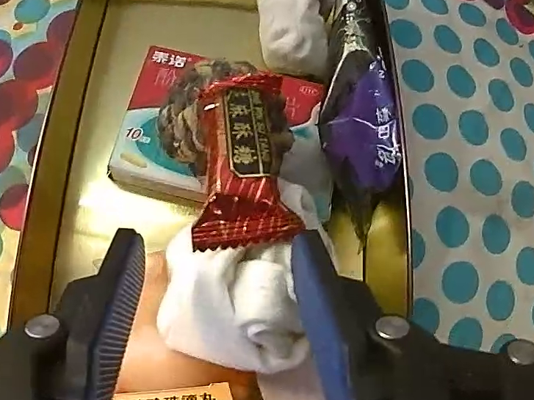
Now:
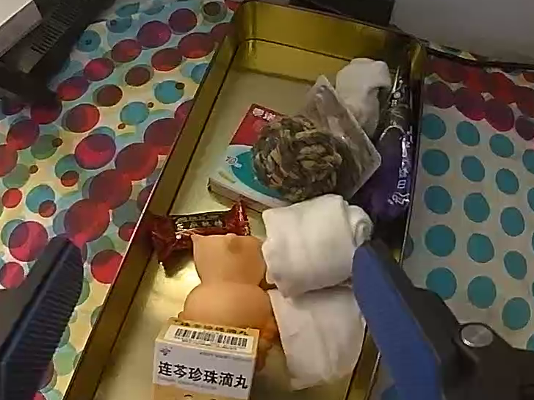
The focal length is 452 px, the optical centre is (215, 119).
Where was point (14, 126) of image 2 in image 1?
out of view
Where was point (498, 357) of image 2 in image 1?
on the gripper
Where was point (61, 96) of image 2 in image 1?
out of view
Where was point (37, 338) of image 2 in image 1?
on the gripper
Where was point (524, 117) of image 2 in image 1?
out of view
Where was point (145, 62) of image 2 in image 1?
out of view
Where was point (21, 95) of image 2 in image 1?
out of view
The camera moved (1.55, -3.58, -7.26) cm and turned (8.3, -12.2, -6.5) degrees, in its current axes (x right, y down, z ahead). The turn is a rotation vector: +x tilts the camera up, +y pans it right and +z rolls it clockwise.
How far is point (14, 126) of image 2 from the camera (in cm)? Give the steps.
In image 1: out of view, so can't triangulate
Depth ≈ 36.5 cm
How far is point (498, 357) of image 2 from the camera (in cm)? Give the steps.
In image 1: it moves with the camera, so can't triangulate
Depth ≈ 6.3 cm
